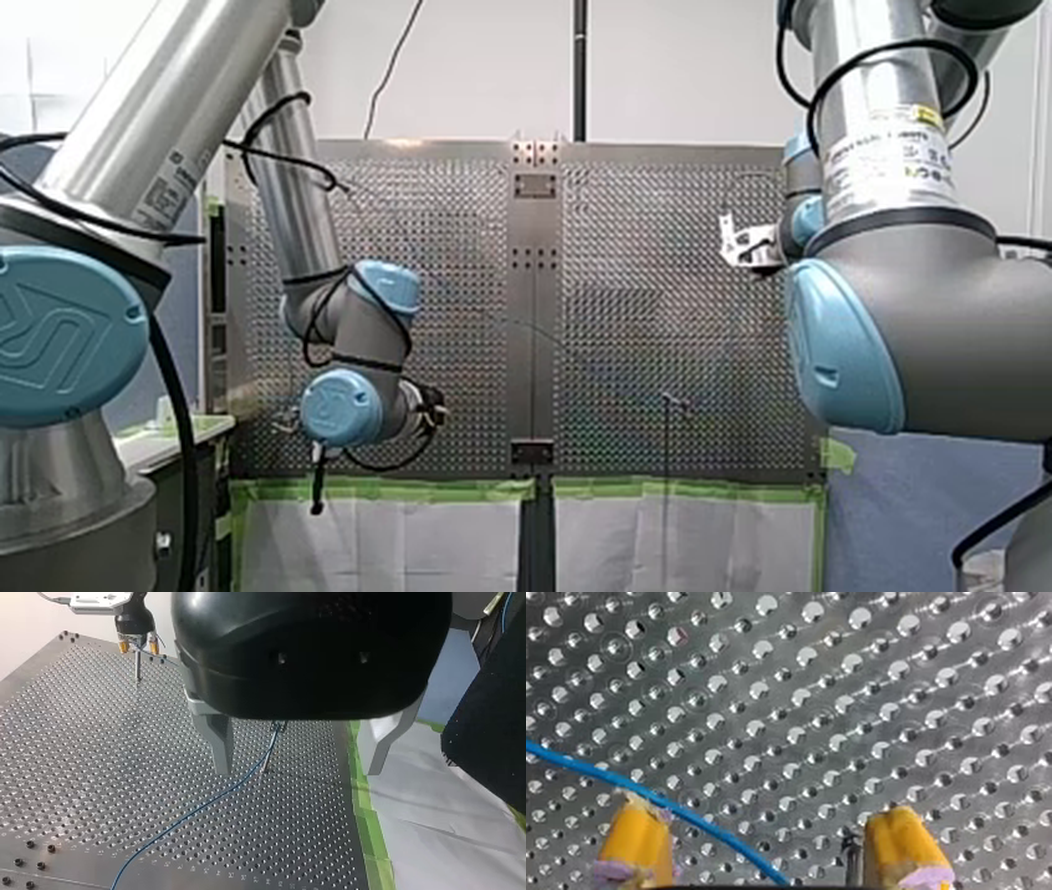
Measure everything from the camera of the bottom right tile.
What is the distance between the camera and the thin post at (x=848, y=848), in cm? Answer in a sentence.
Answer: In this image, the depth of the thin post at (x=848, y=848) is roughly 30.1 cm.
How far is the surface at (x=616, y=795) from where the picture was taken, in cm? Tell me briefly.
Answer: The depth of the surface at (x=616, y=795) is 31.4 cm.
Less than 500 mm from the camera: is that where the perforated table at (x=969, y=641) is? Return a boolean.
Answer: True
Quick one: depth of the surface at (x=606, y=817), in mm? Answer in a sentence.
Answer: The z-distance from the camera to the surface at (x=606, y=817) is 323 mm.
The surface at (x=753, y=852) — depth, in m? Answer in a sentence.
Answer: Along the camera's viewing axis, the surface at (x=753, y=852) is 0.314 m out.
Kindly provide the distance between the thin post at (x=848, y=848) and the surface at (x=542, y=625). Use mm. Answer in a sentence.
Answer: Measured point to point, the thin post at (x=848, y=848) and the surface at (x=542, y=625) are 185 mm apart.
